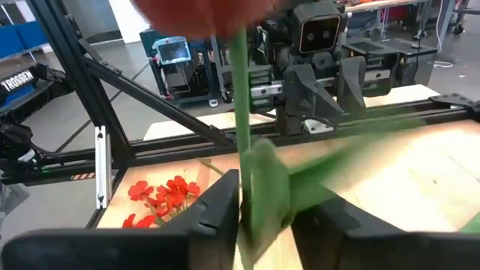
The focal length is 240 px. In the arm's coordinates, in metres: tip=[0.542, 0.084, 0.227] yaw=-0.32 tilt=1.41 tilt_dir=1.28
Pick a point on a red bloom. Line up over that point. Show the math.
Red bloom: at (140, 190)
Where the gripper would land: below the image
Gap right in the image ≈ -0.199 m
Gap up in the image ≈ 0.193 m
Image right, in the arm's axes = (cos(yaw), sin(yaw)) = (cos(-0.32), sin(-0.32)) = (0.949, -0.315)
Image up, in the arm's axes = (-sin(yaw), cos(yaw)) = (0.315, 0.949)
Move = gap right × image right + gap up × image up = -0.199 × (0.949, -0.315) + 0.193 × (0.315, 0.949) = (-0.128, 0.246) m
Target = tip + move = (0.542, 0.084) + (-0.128, 0.246) = (0.414, 0.330) m
Distance to move = √((-0.128)² + 0.246²) = 0.277 m
Lined up to begin with (within 0.02 m)? 0.277 ≥ 0.02, so no
